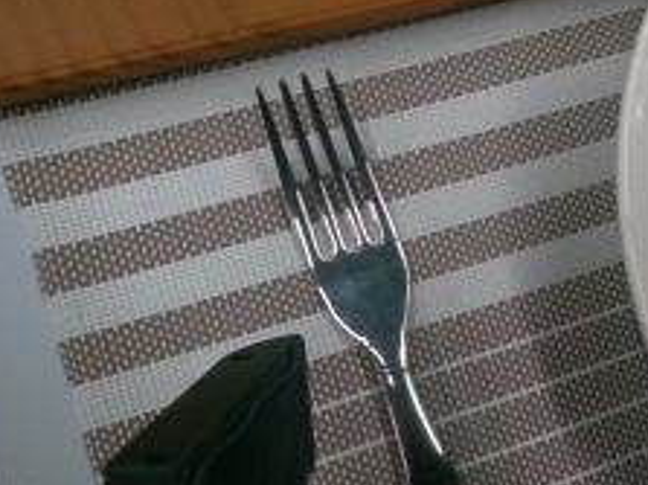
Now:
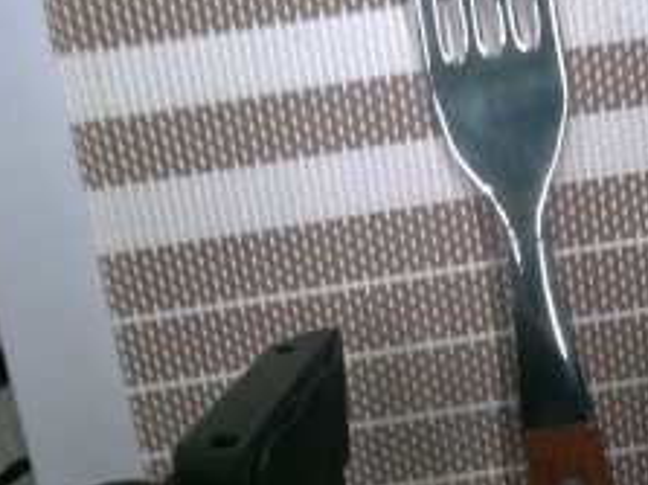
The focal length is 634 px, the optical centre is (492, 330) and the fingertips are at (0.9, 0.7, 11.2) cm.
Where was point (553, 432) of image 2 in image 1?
out of view
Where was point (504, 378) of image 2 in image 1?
[397, 470]
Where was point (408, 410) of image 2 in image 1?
out of view
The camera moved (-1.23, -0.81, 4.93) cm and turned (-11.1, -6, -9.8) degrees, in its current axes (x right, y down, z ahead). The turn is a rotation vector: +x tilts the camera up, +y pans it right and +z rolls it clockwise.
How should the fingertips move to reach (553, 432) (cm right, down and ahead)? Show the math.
Match in image 1: out of view, so can't triangulate
Depth: about 11.2 cm
Right of the camera = (x - centre x) * depth / focal length = (553 - 492) * 11.2 / 634 = 1.1 cm
Down from the camera = (y - centre y) * depth / focal length = (432 - 330) * 11.2 / 634 = 1.8 cm
From the fingertips = (right, down, depth) - fingertips = (1.1, 1.8, 11.2) - (0.9, 0.7, 11.2) = (0.2, 1.1, 0.0) cm
If I closed now, would that point be between the fingertips? maybe
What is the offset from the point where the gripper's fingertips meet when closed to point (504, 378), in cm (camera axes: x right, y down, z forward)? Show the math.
Match in image 1: (397, 470)
Lens distortion: small
Corrected for the turn = (397, 470) rotated by (11.1, 6, 9.8) degrees = (454, 333)
Shift in x = 454 - 504 = -50 px
Pixels from centre = 454 - 492 = -38 px
Depth = (focal length * move right - pixels from centre * move ahead) / shift = (634 * (-1.23) - (-38) * 4.93) / (-50) = (-779.82 - (-187.34)) / (-50) = -592.48 / (-50) = 11.8 cm
Right of the camera = (x - centre x) * depth / focal length = (504 - 492) * 11.8 / 634 = 0.2 cm
Down from the camera = (y - centre y) * depth / focal length = (378 - 330) * 11.8 / 634 = 0.9 cm
From the fingertips = (right, down, depth) - fingertips = (0.2, 0.9, 11.8) - (0.9, 0.7, 11.2) = (-0.7, 0.2, 0.6) cm
If I closed now, would that point be between the fingertips? maybe
